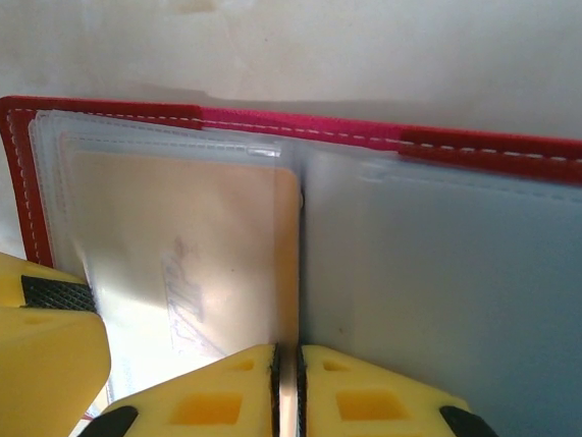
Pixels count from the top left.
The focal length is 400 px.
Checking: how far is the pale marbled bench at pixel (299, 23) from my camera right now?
It's roughly 0.073 meters from the lens.
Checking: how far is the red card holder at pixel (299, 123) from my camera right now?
It's roughly 0.077 meters from the lens.
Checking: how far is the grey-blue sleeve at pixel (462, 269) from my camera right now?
It's roughly 0.072 meters from the lens.
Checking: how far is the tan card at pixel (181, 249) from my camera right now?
It's roughly 0.095 meters from the lens.
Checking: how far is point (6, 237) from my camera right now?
It's roughly 0.136 meters from the lens.
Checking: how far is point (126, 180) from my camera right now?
It's roughly 0.096 meters from the lens.
